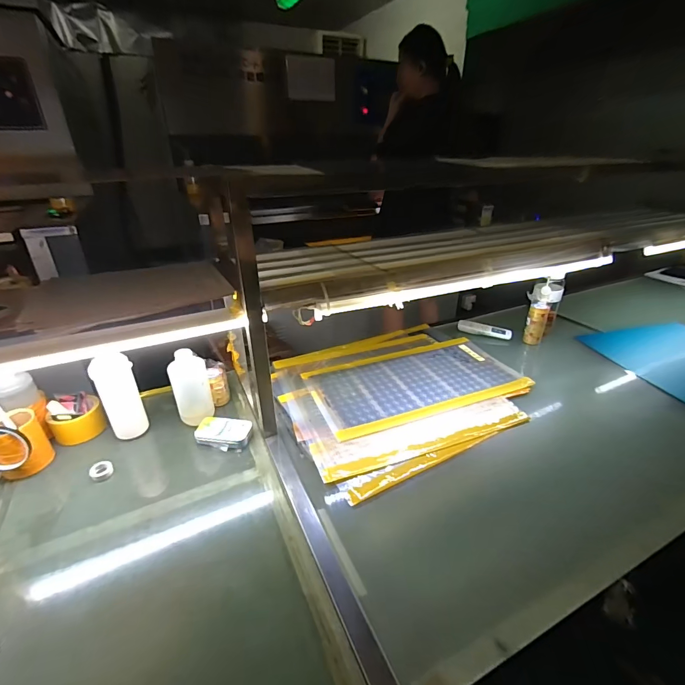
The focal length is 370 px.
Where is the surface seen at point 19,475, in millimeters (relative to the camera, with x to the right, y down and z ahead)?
(-585, 241, 676)

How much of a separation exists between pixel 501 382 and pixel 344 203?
1.275 meters

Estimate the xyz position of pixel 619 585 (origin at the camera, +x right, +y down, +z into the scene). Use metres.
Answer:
(0.396, 0.347, 0.533)

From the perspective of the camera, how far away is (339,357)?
1.058 m

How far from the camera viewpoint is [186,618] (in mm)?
480

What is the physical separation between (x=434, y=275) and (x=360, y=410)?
0.337 meters

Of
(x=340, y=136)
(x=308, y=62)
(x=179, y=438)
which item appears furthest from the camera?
(x=340, y=136)

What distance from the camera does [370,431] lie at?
77.9 cm

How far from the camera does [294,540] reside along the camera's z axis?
0.580 meters

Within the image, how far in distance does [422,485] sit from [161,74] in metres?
2.047

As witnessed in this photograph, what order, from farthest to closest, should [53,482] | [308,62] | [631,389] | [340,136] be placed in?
[340,136], [308,62], [631,389], [53,482]

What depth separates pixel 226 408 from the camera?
33.65 inches

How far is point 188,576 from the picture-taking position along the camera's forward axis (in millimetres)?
525

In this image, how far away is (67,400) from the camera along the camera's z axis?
765mm

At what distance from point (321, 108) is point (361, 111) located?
247mm

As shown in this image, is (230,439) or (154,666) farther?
(230,439)

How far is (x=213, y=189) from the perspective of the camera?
0.579 m

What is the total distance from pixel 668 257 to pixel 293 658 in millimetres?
1995

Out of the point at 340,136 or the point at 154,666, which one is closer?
the point at 154,666

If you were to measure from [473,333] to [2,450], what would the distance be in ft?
3.802

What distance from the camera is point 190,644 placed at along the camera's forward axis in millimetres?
457

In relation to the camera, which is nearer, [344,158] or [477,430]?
[477,430]

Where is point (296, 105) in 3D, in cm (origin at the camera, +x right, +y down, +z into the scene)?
(-25.2, -129.9, 205.1)
